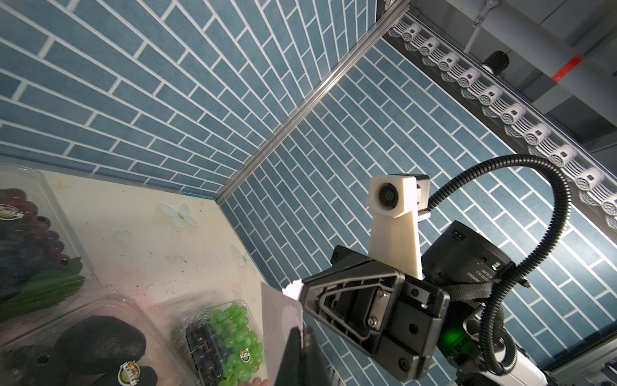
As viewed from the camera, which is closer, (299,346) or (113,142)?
(299,346)

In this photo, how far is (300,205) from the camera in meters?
0.765

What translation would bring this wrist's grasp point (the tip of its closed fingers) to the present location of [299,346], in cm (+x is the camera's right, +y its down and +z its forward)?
(-0.1, -1.0, -2.8)

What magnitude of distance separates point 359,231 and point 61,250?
653mm

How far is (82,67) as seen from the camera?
35.3 centimetres

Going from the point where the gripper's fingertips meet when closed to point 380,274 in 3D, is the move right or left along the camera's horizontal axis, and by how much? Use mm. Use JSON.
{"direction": "right", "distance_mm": 59}

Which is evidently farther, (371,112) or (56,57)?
(371,112)

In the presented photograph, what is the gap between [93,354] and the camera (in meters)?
0.244

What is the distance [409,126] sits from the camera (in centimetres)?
66.0

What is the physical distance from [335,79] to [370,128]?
20.4cm

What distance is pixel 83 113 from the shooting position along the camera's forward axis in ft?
1.315

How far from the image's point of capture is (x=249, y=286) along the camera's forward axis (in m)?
0.658

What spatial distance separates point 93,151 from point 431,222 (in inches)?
33.59

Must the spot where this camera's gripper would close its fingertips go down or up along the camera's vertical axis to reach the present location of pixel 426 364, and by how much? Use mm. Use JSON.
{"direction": "down", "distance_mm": 55}

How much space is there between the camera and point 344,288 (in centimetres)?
15.8

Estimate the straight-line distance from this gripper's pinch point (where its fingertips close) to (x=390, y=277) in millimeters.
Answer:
103

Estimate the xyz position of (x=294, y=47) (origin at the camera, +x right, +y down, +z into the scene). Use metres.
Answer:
(-0.020, -0.394, 0.572)

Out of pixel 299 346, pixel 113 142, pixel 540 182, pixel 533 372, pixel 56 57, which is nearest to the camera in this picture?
pixel 299 346

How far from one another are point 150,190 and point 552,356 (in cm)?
110.0

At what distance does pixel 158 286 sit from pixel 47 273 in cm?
19.8

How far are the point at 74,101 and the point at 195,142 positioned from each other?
24.8 centimetres

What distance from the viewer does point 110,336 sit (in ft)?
0.875

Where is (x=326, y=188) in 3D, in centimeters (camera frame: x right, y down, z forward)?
(8.3, -5.5, 73.7)

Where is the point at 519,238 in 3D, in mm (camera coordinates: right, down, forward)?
(570, 77, 564)

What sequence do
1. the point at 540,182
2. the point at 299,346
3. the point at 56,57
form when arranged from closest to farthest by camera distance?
1. the point at 299,346
2. the point at 56,57
3. the point at 540,182

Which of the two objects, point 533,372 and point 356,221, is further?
point 356,221

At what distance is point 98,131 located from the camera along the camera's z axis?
43.8 centimetres
